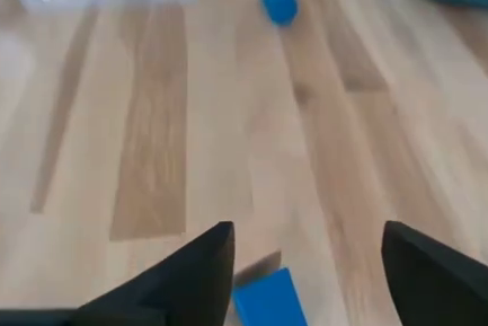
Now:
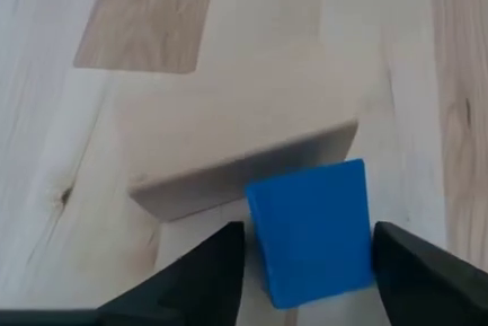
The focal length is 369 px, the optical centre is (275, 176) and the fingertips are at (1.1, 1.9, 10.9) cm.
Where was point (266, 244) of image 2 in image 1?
[246, 321]
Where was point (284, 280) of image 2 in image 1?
out of view
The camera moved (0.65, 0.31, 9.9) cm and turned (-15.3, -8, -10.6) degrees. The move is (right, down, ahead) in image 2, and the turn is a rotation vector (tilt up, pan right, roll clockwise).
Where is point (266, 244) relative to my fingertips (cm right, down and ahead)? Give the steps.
Same point in image 1: (246, 321)
Lens distortion: small, but the parallax is too slight for a reliable depth
Depth by eye ~ 9.5 cm
Right of the camera = (x - centre x) * depth / focal length = (266 - 275) * 9.5 / 369 = -0.2 cm
Down from the camera = (y - centre y) * depth / focal length = (244 - 176) * 9.5 / 369 = 1.8 cm
Offset = (right, down, depth) - fingertips = (-0.2, 1.8, 9.5) - (1.1, 1.9, 10.9) = (-1.3, -0.1, -1.4) cm
Is that point where the fingertips would close? yes
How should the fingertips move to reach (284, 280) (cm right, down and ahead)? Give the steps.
Same point in image 1: out of view, so can't triangulate
Depth by eye ~ 9.9 cm
Right of the camera = (x - centre x) * depth / focal length = (284 - 275) * 9.9 / 369 = 0.2 cm
Down from the camera = (y - centre y) * depth / focal length = (280 - 176) * 9.9 / 369 = 2.8 cm
Offset = (right, down, depth) - fingertips = (0.2, 2.8, 9.9) - (1.1, 1.9, 10.9) = (-0.9, 0.9, -1.0) cm
Is that point where the fingertips would close? yes
